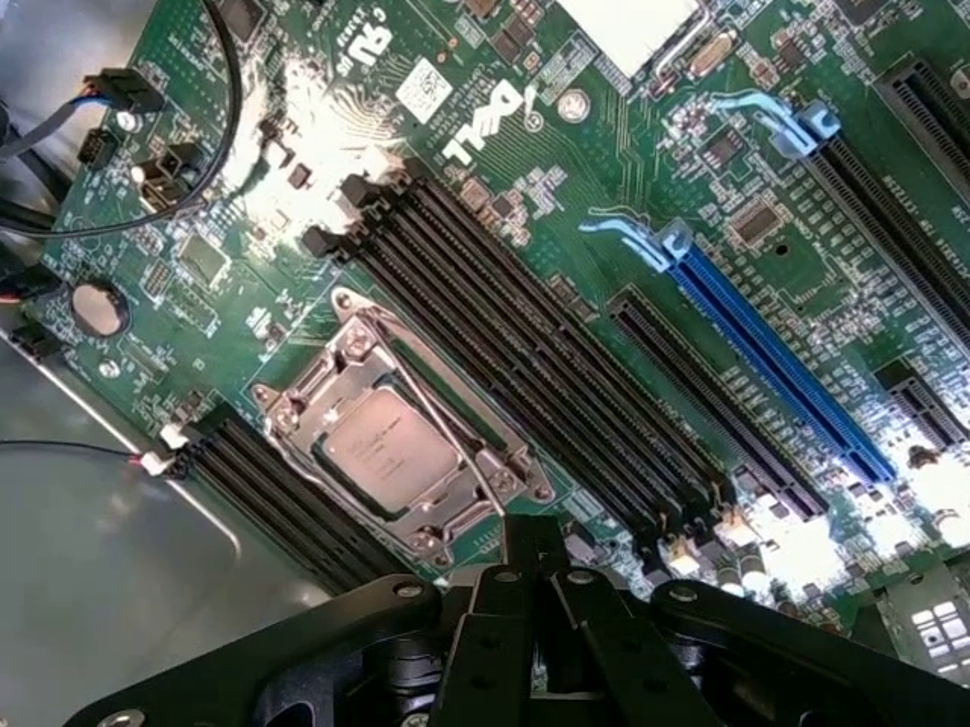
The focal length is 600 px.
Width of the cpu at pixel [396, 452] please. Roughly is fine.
40 millimetres
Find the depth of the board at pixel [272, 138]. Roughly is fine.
182 millimetres
